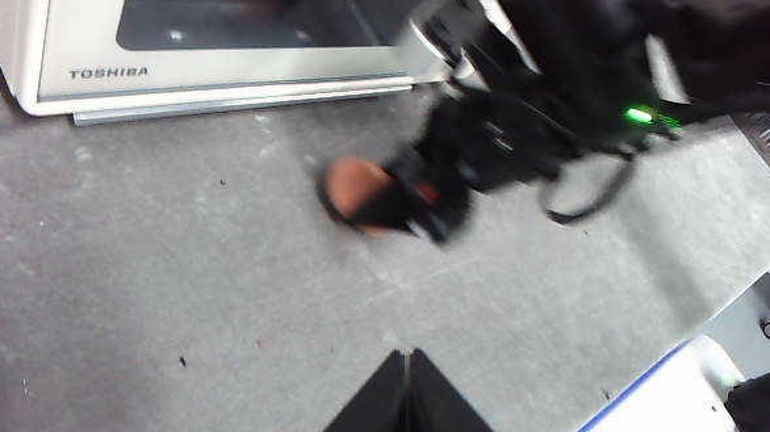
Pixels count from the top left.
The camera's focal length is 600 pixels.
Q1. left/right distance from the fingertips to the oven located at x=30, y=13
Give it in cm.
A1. It comes to 16.6 cm left.

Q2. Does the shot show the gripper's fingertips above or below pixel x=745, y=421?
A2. The gripper's fingertips appear above pixel x=745, y=421 in the shot.

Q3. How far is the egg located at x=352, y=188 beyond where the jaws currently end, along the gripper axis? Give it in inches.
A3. 11.4 in more.

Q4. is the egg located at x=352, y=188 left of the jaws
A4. Yes

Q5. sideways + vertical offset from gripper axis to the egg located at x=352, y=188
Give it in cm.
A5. Move the gripper 3.9 cm left and 5.1 cm down.

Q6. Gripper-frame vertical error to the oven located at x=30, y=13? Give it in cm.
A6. Shift 6.5 cm up.

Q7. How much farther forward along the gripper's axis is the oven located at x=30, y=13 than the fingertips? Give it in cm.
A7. 17.3 cm along the approach axis.

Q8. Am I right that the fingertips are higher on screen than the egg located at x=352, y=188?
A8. No.

